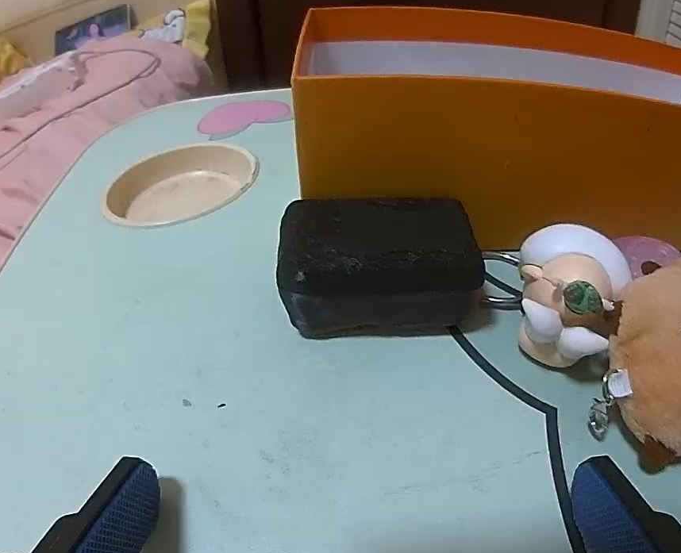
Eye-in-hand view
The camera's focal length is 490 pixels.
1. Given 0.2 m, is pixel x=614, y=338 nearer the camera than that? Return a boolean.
true
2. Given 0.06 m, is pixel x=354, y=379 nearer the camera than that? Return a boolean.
false
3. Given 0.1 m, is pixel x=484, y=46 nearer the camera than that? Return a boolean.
false
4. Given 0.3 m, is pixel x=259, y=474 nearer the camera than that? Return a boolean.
true
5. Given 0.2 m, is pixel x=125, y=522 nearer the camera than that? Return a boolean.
true
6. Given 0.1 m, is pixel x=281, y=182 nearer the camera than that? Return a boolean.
false
